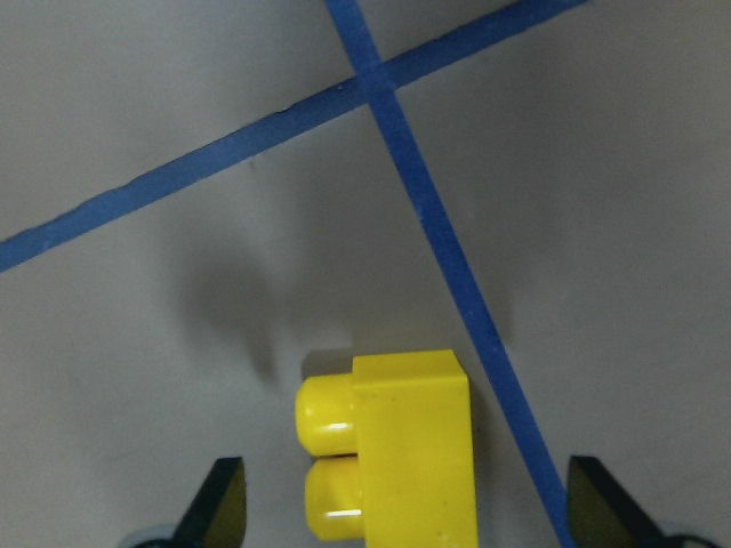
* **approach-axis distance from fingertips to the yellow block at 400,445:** 1 cm.
